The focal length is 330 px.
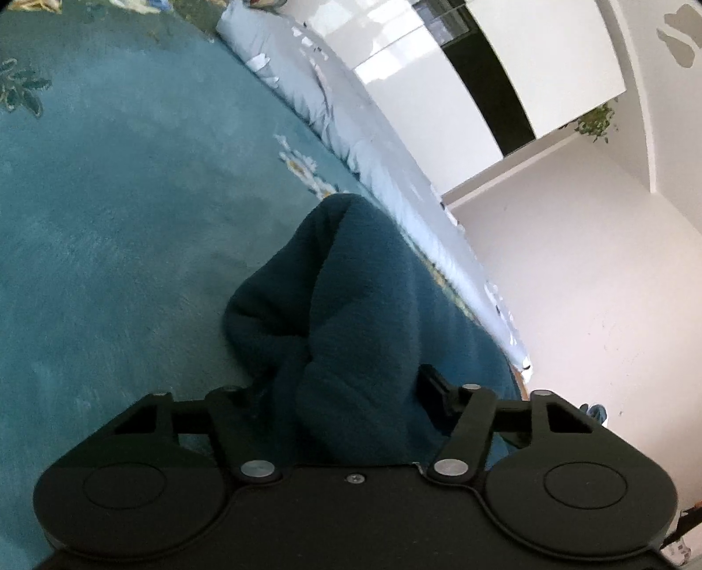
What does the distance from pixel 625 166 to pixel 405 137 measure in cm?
236.9

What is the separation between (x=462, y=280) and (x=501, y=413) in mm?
744

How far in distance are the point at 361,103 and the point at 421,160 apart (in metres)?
1.112

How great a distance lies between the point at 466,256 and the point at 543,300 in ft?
5.555

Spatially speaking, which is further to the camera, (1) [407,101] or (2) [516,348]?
(1) [407,101]

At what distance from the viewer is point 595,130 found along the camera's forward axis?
1749 millimetres

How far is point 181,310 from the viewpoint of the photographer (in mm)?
149

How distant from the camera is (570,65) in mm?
1384

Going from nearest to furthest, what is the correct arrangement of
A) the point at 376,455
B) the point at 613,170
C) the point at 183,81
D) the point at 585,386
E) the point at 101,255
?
1. the point at 376,455
2. the point at 101,255
3. the point at 183,81
4. the point at 585,386
5. the point at 613,170

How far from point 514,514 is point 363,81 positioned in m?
1.897

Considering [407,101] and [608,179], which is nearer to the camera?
[407,101]

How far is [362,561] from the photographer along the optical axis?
36 millimetres

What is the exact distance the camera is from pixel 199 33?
13.16 inches

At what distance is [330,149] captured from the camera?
21.08 inches

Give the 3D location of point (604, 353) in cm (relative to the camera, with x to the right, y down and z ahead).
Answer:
(176.5, 46.9, 176.4)

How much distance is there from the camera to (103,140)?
143 mm

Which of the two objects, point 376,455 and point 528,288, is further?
point 528,288

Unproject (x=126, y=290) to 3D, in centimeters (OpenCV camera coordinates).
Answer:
(-10.2, 0.2, 12.5)

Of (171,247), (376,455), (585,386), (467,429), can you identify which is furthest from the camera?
(585,386)

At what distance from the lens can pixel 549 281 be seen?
2.357 metres

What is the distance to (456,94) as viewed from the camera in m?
1.618

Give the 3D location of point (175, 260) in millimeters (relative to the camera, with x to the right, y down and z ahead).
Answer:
(-95, -13, 160)

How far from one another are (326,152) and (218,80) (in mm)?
233
